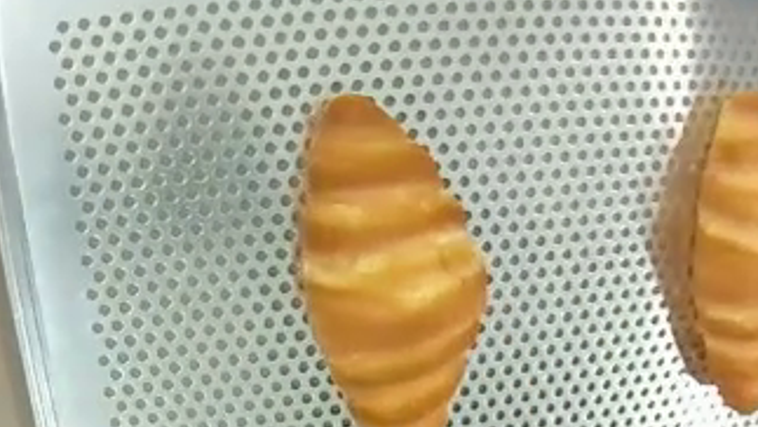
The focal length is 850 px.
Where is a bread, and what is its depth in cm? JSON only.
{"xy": [390, 259], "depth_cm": 29.3}
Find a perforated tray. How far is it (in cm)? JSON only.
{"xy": [151, 76], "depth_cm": 30.9}
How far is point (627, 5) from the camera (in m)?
0.319
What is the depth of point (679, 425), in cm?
38.2
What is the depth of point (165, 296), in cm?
33.7
